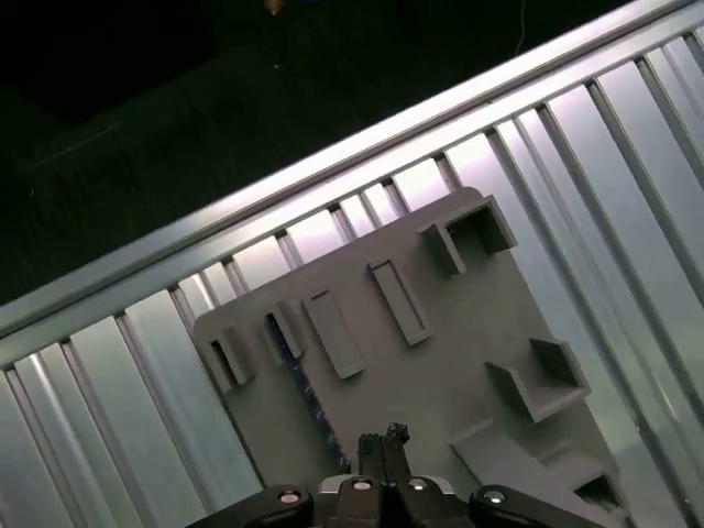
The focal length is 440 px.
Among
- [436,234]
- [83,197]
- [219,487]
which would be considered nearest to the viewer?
[436,234]

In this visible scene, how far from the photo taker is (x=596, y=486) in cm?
25.3

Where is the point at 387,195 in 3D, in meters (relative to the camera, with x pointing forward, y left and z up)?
(0.299, -0.026, 0.051)

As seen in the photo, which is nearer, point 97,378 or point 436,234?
point 436,234

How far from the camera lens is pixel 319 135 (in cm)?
112.1

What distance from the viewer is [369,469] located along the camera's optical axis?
0.132 metres

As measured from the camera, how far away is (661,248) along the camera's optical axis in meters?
0.295

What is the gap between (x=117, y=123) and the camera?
1113 millimetres

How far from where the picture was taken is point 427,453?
27.9 centimetres

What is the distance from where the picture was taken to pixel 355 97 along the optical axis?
113.1cm

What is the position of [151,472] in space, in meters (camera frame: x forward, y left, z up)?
(0.279, 0.129, -0.131)

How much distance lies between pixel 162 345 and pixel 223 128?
37.64 inches

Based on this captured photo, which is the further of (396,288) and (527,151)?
(527,151)

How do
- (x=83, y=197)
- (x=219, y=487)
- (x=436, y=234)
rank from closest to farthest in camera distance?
(x=436, y=234) → (x=219, y=487) → (x=83, y=197)

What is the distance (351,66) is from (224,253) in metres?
0.999

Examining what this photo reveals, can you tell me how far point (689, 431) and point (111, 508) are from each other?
385 mm

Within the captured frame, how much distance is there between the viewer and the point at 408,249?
0.286 m

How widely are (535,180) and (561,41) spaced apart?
0.331 ft

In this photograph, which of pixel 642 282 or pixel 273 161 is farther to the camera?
pixel 273 161

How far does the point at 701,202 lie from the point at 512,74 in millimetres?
158

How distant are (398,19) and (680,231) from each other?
3.501 ft

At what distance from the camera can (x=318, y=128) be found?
112.3 centimetres

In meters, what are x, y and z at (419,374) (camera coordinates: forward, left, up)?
(0.281, -0.045, -0.067)
